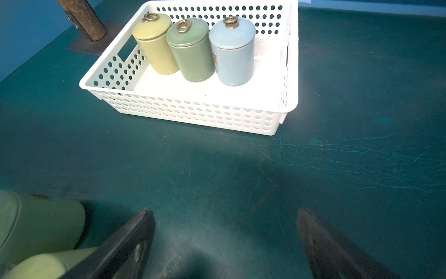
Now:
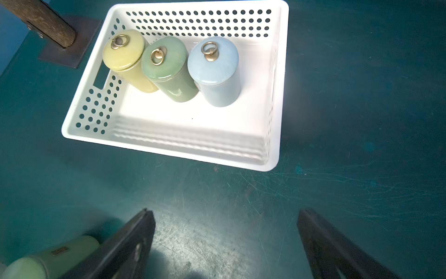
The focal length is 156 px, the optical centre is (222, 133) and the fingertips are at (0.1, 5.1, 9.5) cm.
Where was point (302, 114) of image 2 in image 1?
[313, 93]
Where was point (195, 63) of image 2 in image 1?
[217, 32]
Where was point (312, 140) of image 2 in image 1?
[325, 114]
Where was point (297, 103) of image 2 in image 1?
[308, 85]
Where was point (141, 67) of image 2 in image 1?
[166, 38]
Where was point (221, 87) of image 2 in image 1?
[238, 54]
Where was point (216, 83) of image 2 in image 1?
[234, 47]
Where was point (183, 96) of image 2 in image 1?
[199, 73]
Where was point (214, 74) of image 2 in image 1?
[234, 38]
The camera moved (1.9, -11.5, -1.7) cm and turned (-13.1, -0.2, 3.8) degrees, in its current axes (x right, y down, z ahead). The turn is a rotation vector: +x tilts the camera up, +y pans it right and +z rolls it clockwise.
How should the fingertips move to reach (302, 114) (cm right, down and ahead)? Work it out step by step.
In image 1: (313, 93)
Lens distortion: small
Without the rotation = (313, 93) rotated by (13.1, 0.2, -3.8) degrees = (318, 45)
Disparity in y = 45 − 114 = -69 px
Pixels from centre = 45 − 133 = -88 px
Depth = (focal length × move down − pixels from centre × move ahead) ÷ disparity = (156 × (-11.5) − (-88) × (-1.7)) ÷ (-69) = (-1794 − 149.6) ÷ (-69) = -1943.6 ÷ (-69) = 28.2 cm
Right of the camera ≈ 14.4 cm
Down from the camera ≈ -3.2 cm
Offset = (right, down, depth) − fingertips = (14.4, -3.2, 28.2) − (0.1, 5.1, 9.5) = (14.3, -8.3, 18.7) cm
Between the fingers? no
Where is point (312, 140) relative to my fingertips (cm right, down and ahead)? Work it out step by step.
In image 1: (325, 114)
Lens distortion: small
Without the rotation = (325, 114) rotated by (13.1, 0.2, -3.8) degrees = (329, 69)
Disparity in y = 69 − 140 = -71 px
Pixels from centre = 69 − 133 = -64 px
Depth = (focal length × move down − pixels from centre × move ahead) ÷ disparity = (156 × (-11.5) − (-64) × (-1.7)) ÷ (-71) = (-1794 − 108.8) ÷ (-71) = -1902.8 ÷ (-71) = 26.8 cm
Right of the camera ≈ 15.4 cm
Down from the camera ≈ 1.0 cm
Offset = (right, down, depth) − fingertips = (15.4, 1.0, 26.8) − (0.1, 5.1, 9.5) = (15.3, -4.1, 17.3) cm
Between the fingers? no
